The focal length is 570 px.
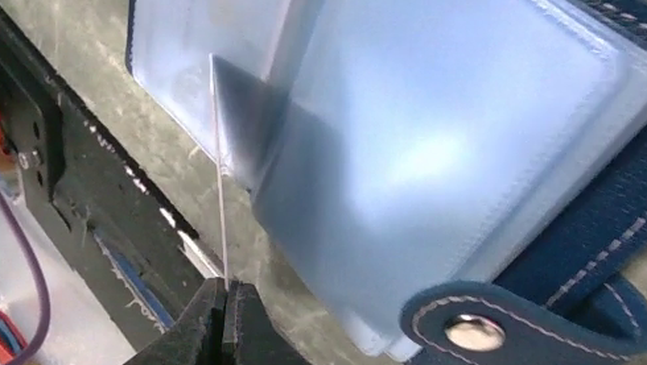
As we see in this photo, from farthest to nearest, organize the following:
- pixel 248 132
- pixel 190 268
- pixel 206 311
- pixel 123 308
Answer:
pixel 123 308, pixel 190 268, pixel 248 132, pixel 206 311

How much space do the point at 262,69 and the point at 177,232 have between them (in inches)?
4.17

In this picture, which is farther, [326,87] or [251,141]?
[251,141]

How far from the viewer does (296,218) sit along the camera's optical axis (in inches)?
6.35

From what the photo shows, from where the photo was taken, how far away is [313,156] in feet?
0.487

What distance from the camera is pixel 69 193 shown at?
29.8 cm

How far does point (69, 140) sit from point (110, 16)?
0.093 metres

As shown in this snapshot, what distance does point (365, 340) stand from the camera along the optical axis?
0.149 metres

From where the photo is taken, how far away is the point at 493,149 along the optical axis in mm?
110

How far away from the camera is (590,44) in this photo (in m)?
0.093

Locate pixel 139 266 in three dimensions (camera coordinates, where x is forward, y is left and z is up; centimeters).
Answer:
(27.0, 9.1, -4.1)

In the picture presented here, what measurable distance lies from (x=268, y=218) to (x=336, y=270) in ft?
0.102

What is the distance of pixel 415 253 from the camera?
0.131 metres

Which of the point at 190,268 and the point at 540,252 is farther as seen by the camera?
the point at 190,268

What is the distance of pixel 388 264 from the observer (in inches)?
5.43

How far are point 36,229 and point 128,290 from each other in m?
0.133

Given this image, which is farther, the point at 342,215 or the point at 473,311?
the point at 342,215

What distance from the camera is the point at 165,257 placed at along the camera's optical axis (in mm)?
250

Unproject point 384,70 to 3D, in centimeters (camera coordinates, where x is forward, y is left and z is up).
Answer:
(12.3, -1.2, 2.3)

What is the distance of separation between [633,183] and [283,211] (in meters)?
0.090

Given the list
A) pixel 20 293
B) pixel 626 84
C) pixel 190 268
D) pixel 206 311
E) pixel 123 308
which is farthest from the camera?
pixel 20 293

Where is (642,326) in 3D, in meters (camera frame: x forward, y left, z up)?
(0.108, -0.057, -0.026)

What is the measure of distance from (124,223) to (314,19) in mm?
173
